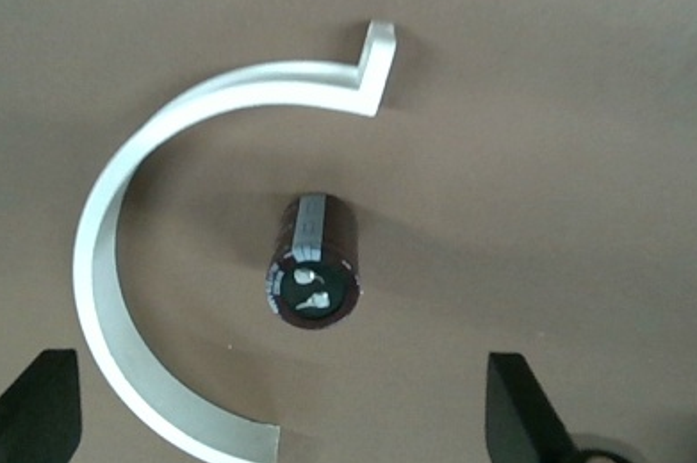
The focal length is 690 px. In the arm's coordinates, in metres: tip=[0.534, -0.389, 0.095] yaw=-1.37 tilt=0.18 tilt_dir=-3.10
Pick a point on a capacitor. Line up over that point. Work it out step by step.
Capacitor: at (311, 282)
Going straight down, the gripper lands at: (298, 285)
Error right in the picture: about 0.004 m
Error up in the picture: about 0.001 m
Picture right, in the arm's axes = (cos(yaw), sin(yaw)) = (cos(-1.37), sin(-1.37)) = (0.199, -0.980)
Picture up, in the arm's axes = (-sin(yaw), cos(yaw)) = (0.980, 0.199)
Move = error right * picture right + error up * picture up = 0.004 * (0.199, -0.980) + 0.001 * (0.980, 0.199) = (0.002, -0.004) m
Target = tip + move = (0.534, -0.389) + (0.002, -0.004) = (0.536, -0.393) m
Distance to move = sqrt(0.002^2 + (-0.004)^2) = 0.004 m
Already lined up (within 0.02 m)? 0.004 < 0.02, so yes
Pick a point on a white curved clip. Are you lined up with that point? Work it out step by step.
White curved clip: at (239, 444)
Going straight down, the gripper lands at: (298, 285)
Error right in the picture: about -0.027 m
Error up in the picture: about -0.087 m
Picture right, in the arm's axes = (cos(yaw), sin(yaw)) = (cos(-1.37), sin(-1.37)) = (0.199, -0.980)
Picture up, in the arm's axes = (-sin(yaw), cos(yaw)) = (0.980, 0.199)
Move = error right * picture right + error up * picture up = -0.027 * (0.199, -0.980) + (-0.087) * (0.980, 0.199) = (-0.091, 0.009) m
Target = tip + move = (0.534, -0.389) + (-0.091, 0.009) = (0.443, -0.380) m
Distance to move = sqrt((-0.091)^2 + 0.009^2) = 0.091 m
Lined up (within 0.02 m)? 0.091 >= 0.02, so no
